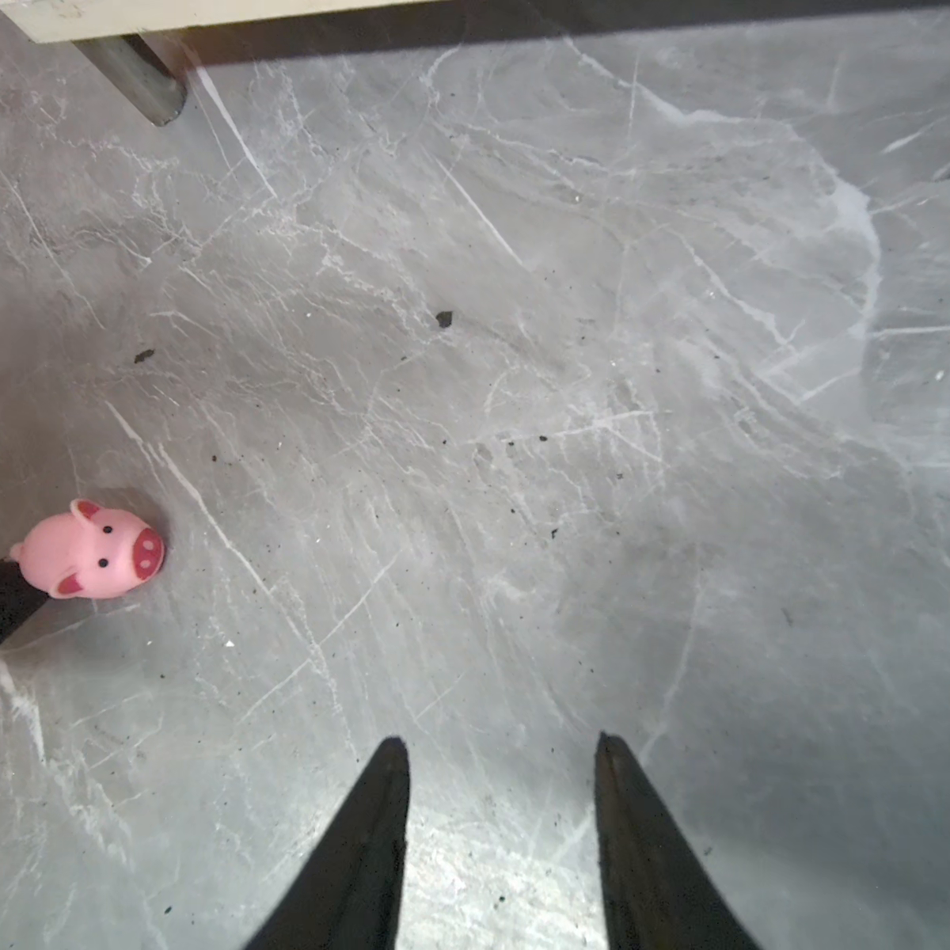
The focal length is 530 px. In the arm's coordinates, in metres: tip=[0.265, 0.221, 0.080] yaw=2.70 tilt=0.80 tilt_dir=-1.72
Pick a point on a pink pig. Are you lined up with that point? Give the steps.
Pink pig: at (93, 552)
Spot straight below the gripper: (560, 709)
Gap right in the picture ≈ -0.162 m
Gap up in the picture ≈ 0.046 m
Picture right, in the arm's axes = (cos(yaw), sin(yaw)) = (cos(2.70), sin(2.70)) = (-0.904, 0.427)
Picture up, in the arm's axes = (-sin(yaw), cos(yaw)) = (-0.427, -0.904)
Move = gap right × picture right + gap up × picture up = -0.162 × (-0.904, 0.427) + 0.046 × (-0.427, -0.904) = (0.127, -0.111) m
Goal = tip + move = (0.265, 0.221) + (0.127, -0.111) = (0.392, 0.110) m
Length of the move = √(0.127² + (-0.111)²) = 0.169 m
Lined up (within 0.02 m)? 0.169 ≥ 0.02, so no
